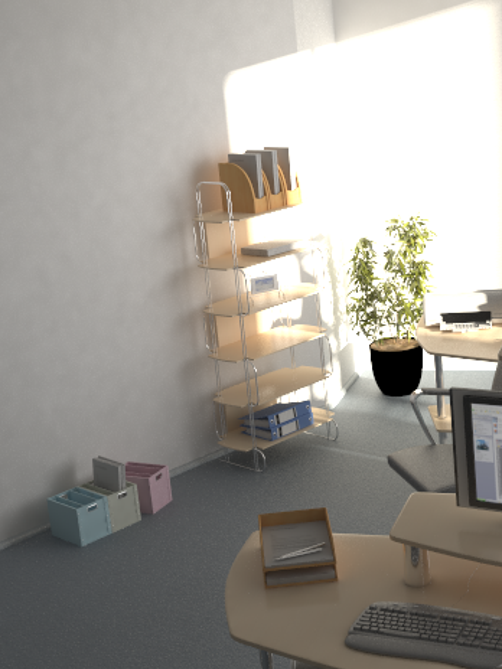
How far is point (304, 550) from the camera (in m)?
3.959
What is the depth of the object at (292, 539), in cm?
403.6
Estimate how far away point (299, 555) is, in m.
3.934
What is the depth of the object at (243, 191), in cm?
676.1
